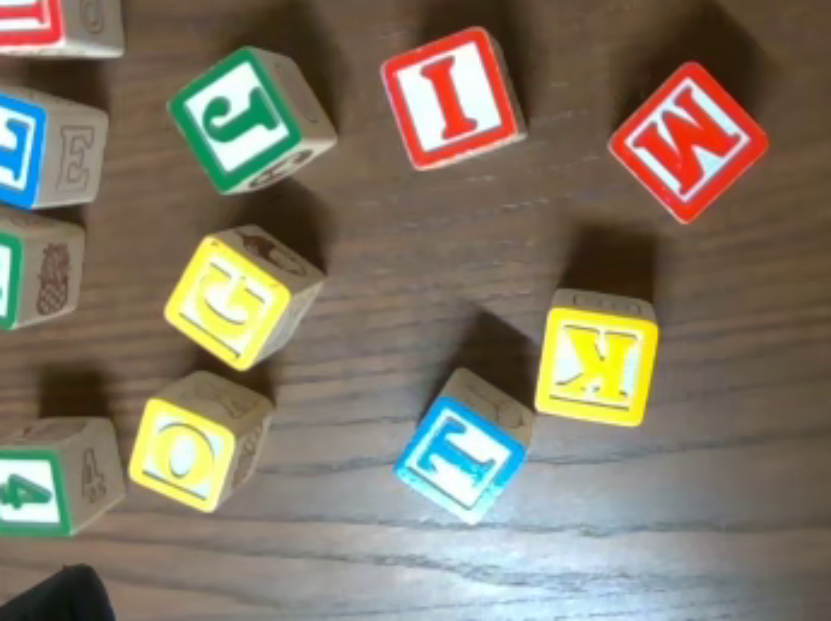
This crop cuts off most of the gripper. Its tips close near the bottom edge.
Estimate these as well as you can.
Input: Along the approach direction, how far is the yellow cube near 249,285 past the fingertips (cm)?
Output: Roughly 13.5 centimeters ahead of the tips.
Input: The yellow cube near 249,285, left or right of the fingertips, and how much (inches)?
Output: Best guess: 2.7 inches to the left.
